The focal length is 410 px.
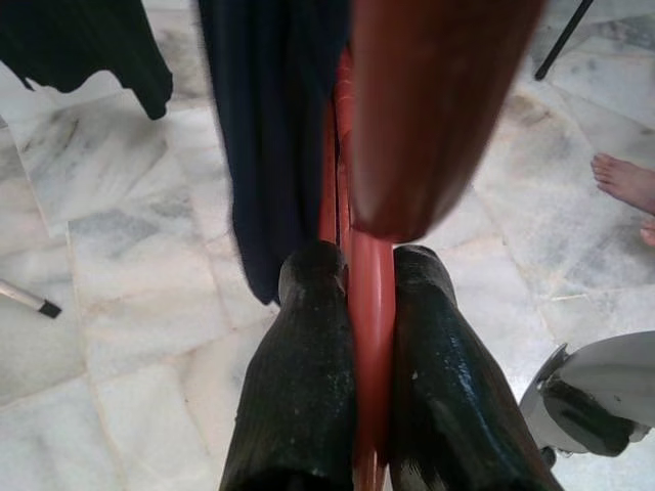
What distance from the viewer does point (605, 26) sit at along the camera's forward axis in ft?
3.64

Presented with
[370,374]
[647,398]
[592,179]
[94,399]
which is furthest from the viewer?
[592,179]

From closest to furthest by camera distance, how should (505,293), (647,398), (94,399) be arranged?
1. (647,398)
2. (94,399)
3. (505,293)

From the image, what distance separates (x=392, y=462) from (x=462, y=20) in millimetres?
74

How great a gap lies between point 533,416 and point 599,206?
65.6 centimetres

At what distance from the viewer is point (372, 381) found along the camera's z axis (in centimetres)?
6.6

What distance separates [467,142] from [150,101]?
2.885 feet

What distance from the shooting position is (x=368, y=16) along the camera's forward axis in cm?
7.5

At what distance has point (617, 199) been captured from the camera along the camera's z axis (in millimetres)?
896

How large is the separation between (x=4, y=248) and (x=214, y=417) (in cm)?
55.3

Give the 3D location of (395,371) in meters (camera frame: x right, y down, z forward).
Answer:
(0.011, 0.019, 0.065)

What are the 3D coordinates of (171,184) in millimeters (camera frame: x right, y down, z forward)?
(-338, -141, 881)

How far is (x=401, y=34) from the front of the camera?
0.07 m

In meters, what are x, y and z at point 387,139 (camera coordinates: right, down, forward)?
(0.013, -0.023, 0.086)

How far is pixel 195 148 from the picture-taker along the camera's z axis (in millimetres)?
915

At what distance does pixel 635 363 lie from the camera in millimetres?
306

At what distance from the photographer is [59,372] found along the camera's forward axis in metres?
0.73

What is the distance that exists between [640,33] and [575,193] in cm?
59.1

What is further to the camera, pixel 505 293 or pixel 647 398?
pixel 505 293

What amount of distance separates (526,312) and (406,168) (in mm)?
812

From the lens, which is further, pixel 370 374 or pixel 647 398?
pixel 647 398

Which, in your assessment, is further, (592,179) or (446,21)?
(592,179)

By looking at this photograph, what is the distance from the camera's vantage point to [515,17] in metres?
0.07
